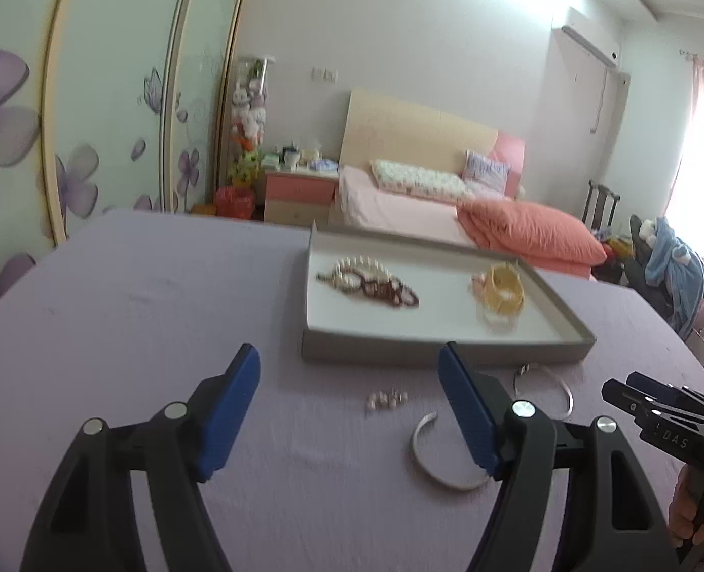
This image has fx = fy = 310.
From the surface at (323, 451) to the surface at (474, 191) it is 2.1m.
From the surface at (306, 329) to the surface at (294, 169) it is 1.8m.
From the surface at (239, 135) to the surface at (518, 133) it is 2.2m.
The surface at (294, 169) sits 1.8m from the camera.
The surface at (527, 366) appears at a camera distance of 0.3m.
